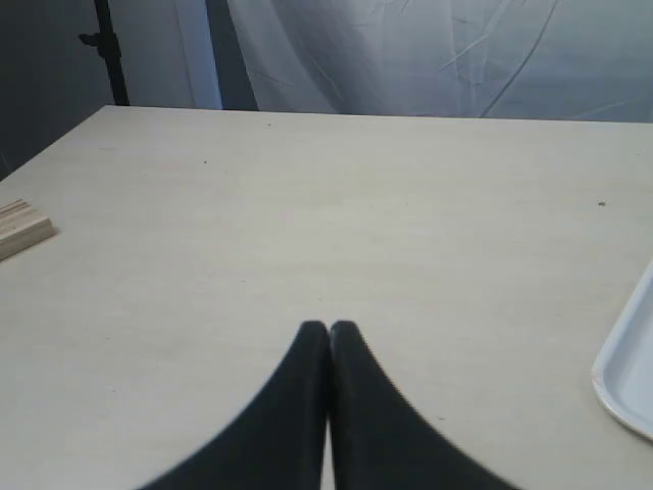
Along where the gripper points, the separation between its tips and the wooden block seen at x=21, y=229 is 0.296 m.
In this image, the wooden block seen at x=21, y=229 sits on the gripper's left.
